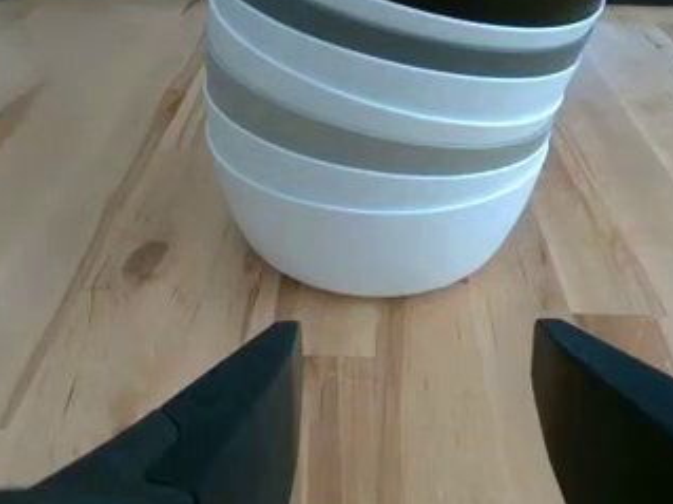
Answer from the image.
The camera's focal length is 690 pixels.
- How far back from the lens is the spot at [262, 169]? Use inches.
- 10.6 in.
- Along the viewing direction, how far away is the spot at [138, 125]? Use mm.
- 446 mm.
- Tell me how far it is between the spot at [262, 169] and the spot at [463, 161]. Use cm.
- 7.8 cm.
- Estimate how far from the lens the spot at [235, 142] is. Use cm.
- 27.3 cm.
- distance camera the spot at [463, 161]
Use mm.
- 249 mm.
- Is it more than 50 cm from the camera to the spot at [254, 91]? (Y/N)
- N.
